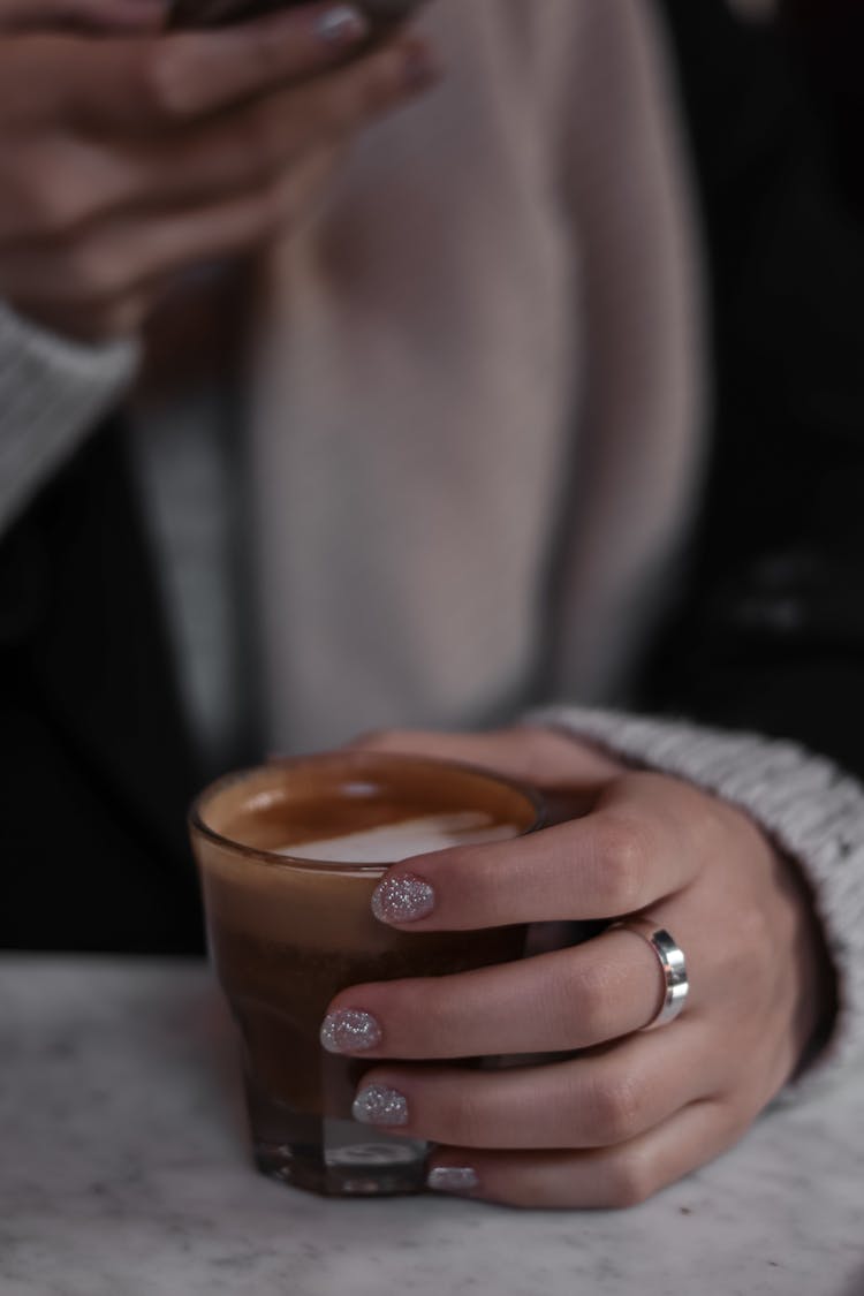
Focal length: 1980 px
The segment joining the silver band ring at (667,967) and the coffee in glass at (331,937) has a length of 68 millimeters.
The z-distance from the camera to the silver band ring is 393 millimeters.
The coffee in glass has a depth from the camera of 382 millimeters.
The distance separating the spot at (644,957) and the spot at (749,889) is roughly 45 millimeters.
